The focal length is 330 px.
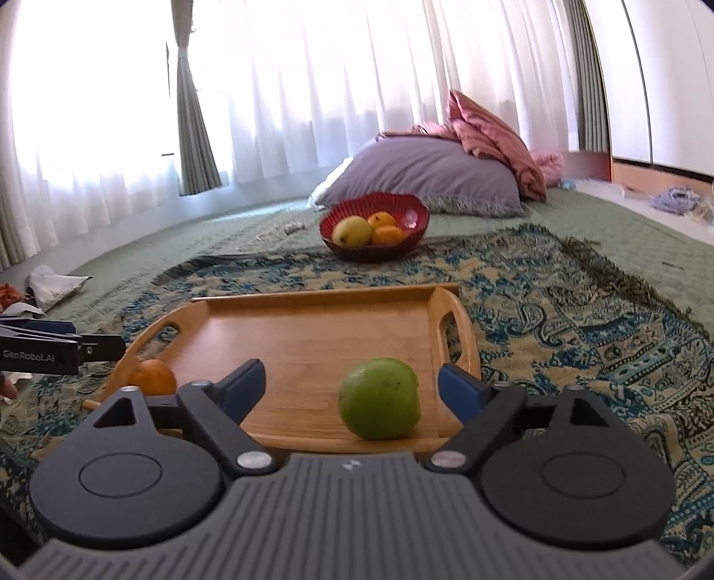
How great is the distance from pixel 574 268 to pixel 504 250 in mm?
136

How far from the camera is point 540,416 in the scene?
0.249 ft

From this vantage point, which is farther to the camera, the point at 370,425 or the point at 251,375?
the point at 370,425

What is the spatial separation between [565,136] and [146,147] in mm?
2214

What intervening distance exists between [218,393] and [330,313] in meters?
0.31

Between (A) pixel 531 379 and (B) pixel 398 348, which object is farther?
(B) pixel 398 348

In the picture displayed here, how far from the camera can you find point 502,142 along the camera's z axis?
37.73 inches

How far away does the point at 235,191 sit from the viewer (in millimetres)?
1851

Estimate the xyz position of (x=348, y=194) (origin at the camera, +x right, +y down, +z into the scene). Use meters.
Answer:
(-0.019, -0.301, 1.090)

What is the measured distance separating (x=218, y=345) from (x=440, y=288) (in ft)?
0.90

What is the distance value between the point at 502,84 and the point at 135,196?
1932 millimetres

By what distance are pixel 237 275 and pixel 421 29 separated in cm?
155.5

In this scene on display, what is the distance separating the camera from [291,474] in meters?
0.05

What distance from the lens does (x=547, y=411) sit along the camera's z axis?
7.5 centimetres

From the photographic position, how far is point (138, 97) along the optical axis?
131.0cm

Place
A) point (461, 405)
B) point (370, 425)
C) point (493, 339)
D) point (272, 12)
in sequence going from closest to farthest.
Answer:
point (461, 405)
point (370, 425)
point (493, 339)
point (272, 12)

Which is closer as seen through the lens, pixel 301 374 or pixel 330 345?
pixel 301 374

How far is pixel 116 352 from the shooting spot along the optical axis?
0.653 feet

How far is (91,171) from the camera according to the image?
41.03 inches

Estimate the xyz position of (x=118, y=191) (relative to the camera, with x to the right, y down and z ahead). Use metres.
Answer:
(-1.094, -0.431, 1.214)

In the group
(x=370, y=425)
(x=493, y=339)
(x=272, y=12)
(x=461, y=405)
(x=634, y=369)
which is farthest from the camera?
(x=272, y=12)

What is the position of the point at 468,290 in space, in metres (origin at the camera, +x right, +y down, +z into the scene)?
(0.153, 0.008, 0.427)

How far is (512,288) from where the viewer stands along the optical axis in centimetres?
40.0
